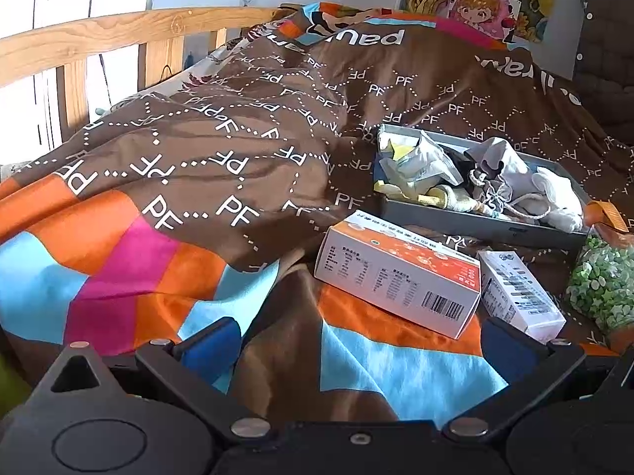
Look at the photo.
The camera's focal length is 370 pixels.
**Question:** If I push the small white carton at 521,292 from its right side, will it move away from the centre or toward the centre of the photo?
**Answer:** toward the centre

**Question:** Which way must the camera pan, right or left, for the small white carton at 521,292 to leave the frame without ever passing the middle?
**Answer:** left

